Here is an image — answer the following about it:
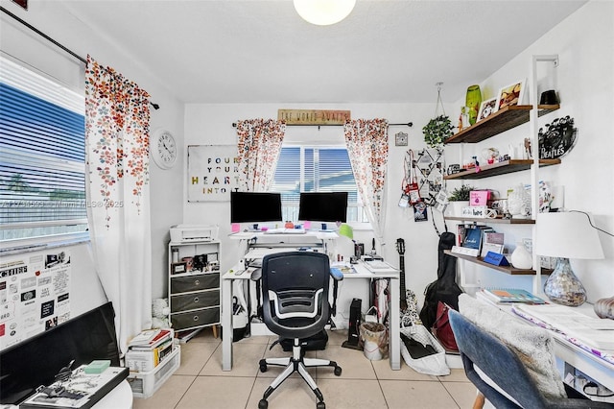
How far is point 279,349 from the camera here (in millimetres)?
2467

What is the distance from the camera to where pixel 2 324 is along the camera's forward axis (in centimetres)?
126

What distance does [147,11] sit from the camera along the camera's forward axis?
63.1 inches

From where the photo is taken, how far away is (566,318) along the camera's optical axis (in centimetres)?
125

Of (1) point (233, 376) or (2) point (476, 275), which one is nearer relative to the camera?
(1) point (233, 376)

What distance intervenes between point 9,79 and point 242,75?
4.90ft

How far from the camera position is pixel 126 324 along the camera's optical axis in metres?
1.91

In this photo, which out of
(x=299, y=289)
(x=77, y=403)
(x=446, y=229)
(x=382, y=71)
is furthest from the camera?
(x=446, y=229)

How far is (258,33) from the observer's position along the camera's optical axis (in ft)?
5.88

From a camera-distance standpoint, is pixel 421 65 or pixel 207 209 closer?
pixel 421 65

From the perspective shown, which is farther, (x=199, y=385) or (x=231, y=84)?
(x=231, y=84)

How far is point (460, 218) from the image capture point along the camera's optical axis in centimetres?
228

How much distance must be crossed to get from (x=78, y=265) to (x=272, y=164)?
1848 mm

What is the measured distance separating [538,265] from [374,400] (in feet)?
4.58

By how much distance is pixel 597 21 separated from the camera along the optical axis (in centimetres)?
149

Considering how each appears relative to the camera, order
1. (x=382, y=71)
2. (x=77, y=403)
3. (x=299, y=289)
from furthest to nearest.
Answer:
(x=382, y=71) → (x=299, y=289) → (x=77, y=403)

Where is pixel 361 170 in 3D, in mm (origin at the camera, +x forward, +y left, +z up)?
(2926, -604, 380)

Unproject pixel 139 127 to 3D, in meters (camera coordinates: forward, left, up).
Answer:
(2.12, 1.36, 0.63)

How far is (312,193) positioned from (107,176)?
168cm

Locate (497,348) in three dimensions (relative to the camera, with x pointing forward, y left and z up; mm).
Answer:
(953, -691, -524)

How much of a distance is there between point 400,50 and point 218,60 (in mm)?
1446

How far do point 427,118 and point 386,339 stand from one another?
237cm

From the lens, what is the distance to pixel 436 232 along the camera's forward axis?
2992 millimetres
